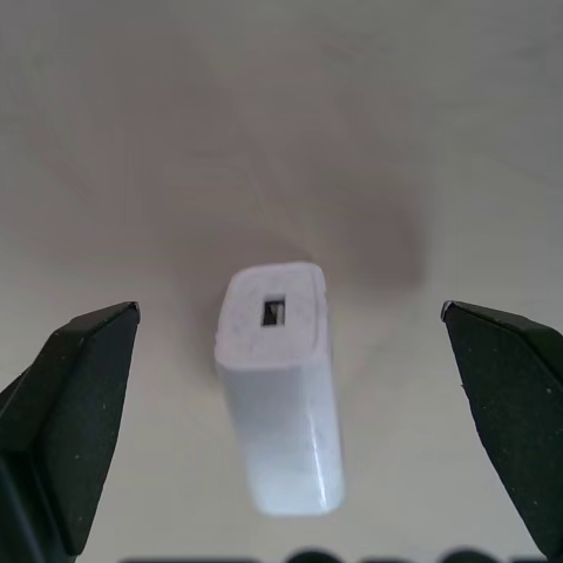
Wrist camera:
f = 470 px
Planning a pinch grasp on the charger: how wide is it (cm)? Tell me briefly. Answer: About 2.3 cm across.
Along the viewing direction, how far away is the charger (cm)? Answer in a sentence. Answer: The charger sits about 9.5 cm away.
